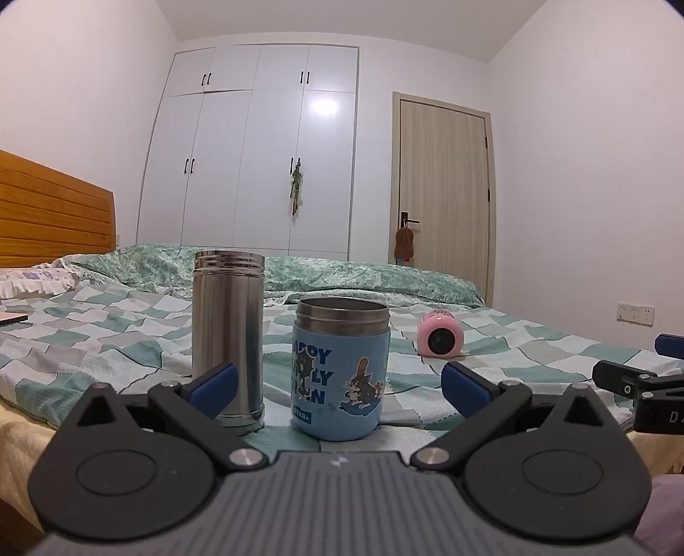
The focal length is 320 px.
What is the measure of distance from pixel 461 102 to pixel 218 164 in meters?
2.162

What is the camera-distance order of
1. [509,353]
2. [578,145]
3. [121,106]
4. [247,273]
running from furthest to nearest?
[121,106], [578,145], [509,353], [247,273]

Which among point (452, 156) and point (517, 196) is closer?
point (517, 196)

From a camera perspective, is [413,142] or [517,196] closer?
[517,196]

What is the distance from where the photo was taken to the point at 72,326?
469 millimetres

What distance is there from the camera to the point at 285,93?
7.416 ft

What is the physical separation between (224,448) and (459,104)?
3042mm

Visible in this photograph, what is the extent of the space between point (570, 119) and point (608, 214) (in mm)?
701

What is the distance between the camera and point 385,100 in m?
2.334

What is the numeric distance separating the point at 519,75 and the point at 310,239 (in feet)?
7.348

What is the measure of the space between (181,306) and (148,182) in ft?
6.532

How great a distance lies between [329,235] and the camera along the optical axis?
2349 millimetres

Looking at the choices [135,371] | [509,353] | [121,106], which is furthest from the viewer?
[121,106]

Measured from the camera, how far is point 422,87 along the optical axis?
7.720 ft

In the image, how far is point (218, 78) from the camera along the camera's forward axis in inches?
86.61

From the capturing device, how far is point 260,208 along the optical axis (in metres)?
2.298

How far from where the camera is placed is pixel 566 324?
64.13 inches

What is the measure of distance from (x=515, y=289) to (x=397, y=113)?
1705 mm

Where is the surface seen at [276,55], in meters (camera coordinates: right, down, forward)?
(-0.576, -2.014, 2.228)

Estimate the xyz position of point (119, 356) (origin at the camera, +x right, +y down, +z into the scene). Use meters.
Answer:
(-0.281, 0.090, 0.325)

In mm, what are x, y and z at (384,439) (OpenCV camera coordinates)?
(36, 129, 246)

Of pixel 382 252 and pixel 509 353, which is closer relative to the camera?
pixel 509 353

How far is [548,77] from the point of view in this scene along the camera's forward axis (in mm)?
1562
